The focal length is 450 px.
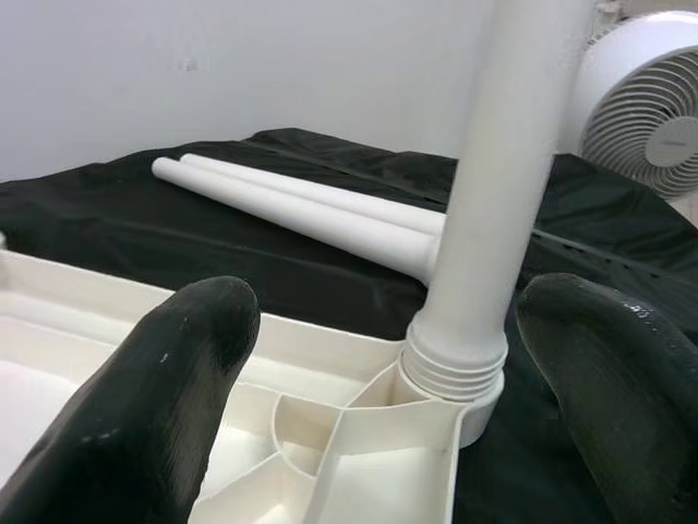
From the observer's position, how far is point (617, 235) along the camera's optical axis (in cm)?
40.5

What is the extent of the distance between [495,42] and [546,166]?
5.5 cm

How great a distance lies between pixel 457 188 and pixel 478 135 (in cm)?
2.6

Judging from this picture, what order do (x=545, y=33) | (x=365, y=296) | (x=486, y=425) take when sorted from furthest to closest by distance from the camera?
(x=365, y=296), (x=486, y=425), (x=545, y=33)

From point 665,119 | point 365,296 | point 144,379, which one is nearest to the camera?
point 144,379

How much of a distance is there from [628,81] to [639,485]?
0.661 meters

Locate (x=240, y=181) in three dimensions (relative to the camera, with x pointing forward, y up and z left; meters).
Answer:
(0.398, 0.072, 0.103)

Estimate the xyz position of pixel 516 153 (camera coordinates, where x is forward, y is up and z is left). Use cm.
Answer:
(18.2, 4.4, -6.7)

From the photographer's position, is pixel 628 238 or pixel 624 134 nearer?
pixel 628 238

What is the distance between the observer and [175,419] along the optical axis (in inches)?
2.44

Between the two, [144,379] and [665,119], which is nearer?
[144,379]

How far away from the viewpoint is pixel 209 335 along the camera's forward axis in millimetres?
74

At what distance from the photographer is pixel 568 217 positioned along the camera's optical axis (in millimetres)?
426

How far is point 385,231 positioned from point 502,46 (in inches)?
6.70

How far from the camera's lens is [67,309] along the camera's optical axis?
0.910 ft

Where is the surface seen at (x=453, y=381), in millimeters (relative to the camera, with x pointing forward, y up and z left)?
(213, -58, -48)

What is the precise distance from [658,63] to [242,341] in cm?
68.1

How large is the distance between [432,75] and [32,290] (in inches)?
31.34

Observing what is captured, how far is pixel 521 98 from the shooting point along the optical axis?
173mm

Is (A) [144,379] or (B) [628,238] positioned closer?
(A) [144,379]

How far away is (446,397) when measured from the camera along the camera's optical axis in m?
0.212

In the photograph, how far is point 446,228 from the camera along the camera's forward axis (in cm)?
21.4

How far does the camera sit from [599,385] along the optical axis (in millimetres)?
75
